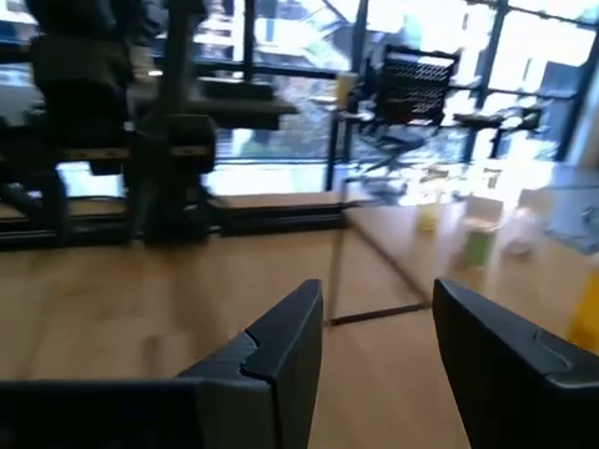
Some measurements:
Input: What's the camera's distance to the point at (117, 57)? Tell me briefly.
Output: The estimated depth of the point at (117, 57) from the camera is 33.5 centimetres.
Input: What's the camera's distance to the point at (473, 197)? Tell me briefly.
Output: The estimated depth of the point at (473, 197) from the camera is 30.1 centimetres.
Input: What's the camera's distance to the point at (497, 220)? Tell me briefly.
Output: The estimated depth of the point at (497, 220) from the camera is 30.2 centimetres.
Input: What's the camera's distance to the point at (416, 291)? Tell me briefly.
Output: The estimated depth of the point at (416, 291) from the camera is 30.0 centimetres.
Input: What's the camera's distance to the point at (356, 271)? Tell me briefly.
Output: The estimated depth of the point at (356, 271) from the camera is 59.3 centimetres.
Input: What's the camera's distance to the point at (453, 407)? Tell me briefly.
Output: The estimated depth of the point at (453, 407) from the camera is 37.3 centimetres.
